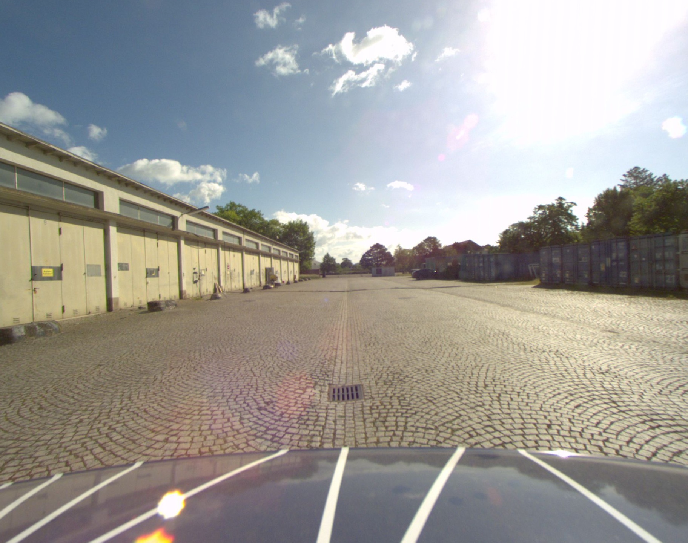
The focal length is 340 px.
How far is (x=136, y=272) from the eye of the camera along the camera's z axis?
51.9ft

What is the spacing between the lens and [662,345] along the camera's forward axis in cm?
693

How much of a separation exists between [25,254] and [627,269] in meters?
24.6

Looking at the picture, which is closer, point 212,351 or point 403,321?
point 212,351

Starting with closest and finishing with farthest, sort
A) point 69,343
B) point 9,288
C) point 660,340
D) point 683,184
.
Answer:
point 660,340 < point 69,343 < point 9,288 < point 683,184

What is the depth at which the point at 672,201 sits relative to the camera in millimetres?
33246

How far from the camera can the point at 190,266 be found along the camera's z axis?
2116 cm

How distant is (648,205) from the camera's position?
35871 mm

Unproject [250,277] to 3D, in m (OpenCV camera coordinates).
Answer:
(-9.22, 0.61, 33.89)

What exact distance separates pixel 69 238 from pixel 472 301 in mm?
16594

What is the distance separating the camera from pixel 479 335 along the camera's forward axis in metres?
8.19

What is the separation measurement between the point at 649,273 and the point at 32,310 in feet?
79.4

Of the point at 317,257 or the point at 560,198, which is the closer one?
the point at 560,198

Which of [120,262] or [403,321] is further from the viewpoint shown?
[120,262]

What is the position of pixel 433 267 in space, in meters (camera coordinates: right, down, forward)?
(14.09, -0.52, 53.88)

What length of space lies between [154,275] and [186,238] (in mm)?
4158

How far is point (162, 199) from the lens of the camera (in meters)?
17.5

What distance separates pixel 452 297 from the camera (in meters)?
18.4

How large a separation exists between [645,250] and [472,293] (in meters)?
8.18

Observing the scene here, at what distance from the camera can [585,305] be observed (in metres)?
12.7

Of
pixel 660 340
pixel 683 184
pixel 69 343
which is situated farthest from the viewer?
pixel 683 184

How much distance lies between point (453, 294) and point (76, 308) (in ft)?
59.6

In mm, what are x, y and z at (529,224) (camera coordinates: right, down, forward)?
(34475, -8767, 63918)
